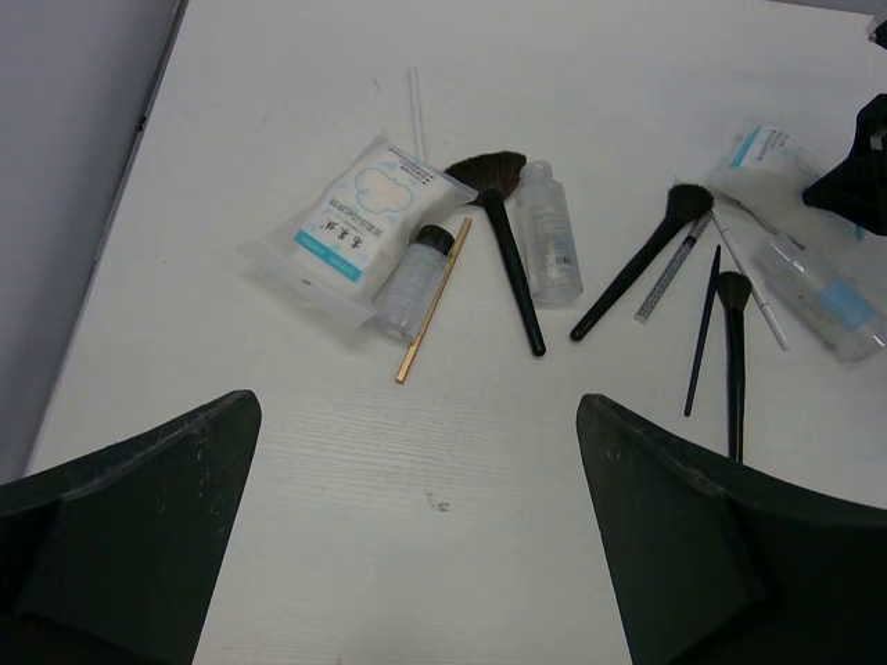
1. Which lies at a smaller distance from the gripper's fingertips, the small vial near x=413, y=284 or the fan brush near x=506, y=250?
the small vial
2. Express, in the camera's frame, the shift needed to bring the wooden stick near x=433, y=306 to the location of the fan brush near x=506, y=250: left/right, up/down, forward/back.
right by 59 mm, then up by 47 mm, then forward by 19 mm
